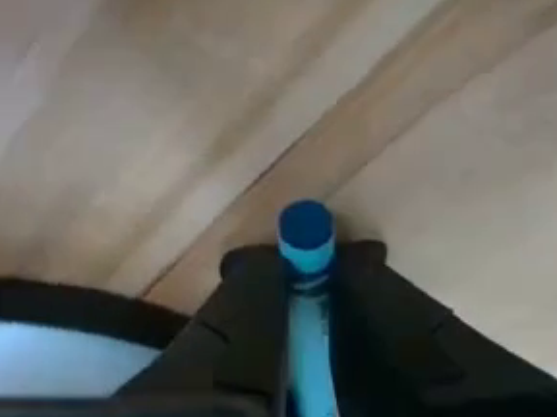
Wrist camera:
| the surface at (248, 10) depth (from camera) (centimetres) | 6.3 |
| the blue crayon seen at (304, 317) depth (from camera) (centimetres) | 10.0 |
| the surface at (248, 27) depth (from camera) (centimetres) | 6.5 |
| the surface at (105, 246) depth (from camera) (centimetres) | 8.9 |
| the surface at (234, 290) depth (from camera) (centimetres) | 8.3 |
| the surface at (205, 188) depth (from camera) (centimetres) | 8.2 |
